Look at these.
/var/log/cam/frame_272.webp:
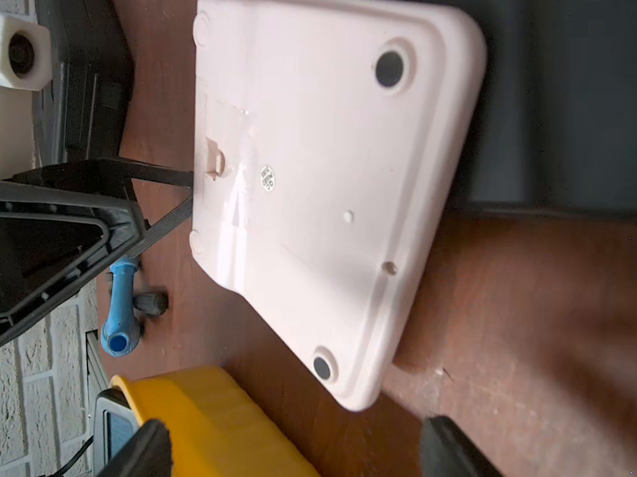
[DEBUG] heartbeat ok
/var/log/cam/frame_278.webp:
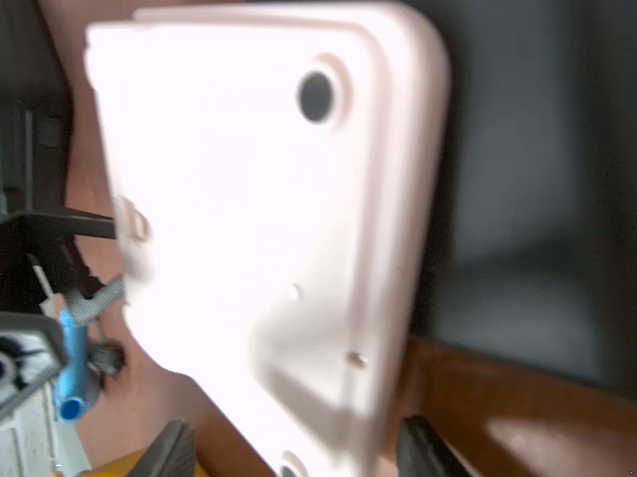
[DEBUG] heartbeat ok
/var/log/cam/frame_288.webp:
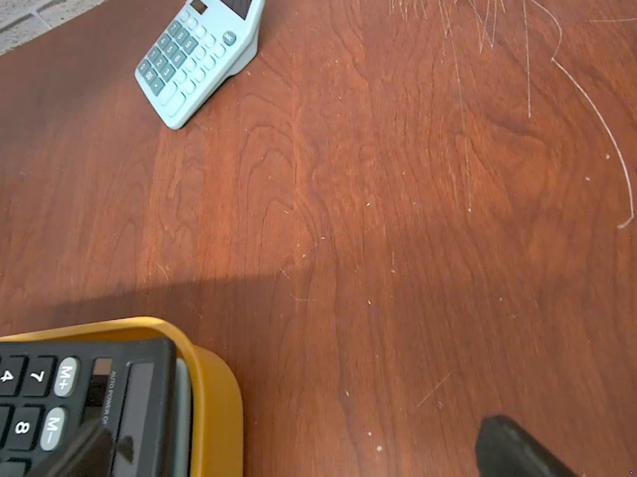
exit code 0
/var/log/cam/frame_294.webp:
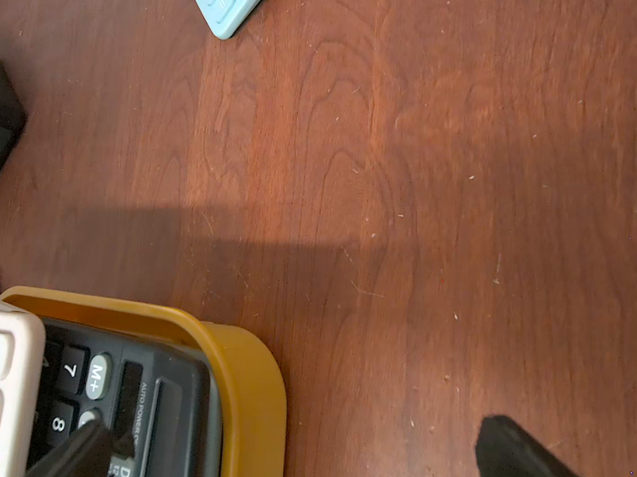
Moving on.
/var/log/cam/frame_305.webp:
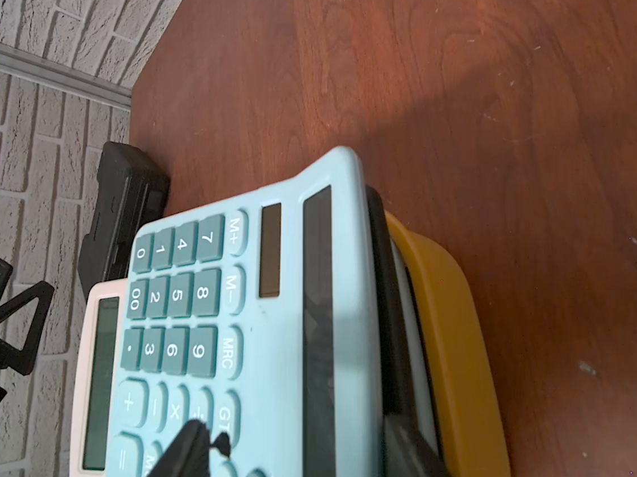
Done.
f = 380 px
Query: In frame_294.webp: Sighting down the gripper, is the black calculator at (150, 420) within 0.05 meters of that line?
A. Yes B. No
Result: B
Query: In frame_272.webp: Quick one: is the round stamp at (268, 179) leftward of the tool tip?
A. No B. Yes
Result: B
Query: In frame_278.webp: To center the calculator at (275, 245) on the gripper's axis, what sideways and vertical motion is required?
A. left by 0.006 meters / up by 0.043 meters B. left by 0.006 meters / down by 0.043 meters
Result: A
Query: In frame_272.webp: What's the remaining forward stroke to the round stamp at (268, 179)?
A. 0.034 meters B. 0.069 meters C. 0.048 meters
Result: B
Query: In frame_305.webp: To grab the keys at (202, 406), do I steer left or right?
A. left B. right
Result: A
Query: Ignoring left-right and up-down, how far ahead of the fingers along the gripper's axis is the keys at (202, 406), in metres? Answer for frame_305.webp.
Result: 0.028 meters.
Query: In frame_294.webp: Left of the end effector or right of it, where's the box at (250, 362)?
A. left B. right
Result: A
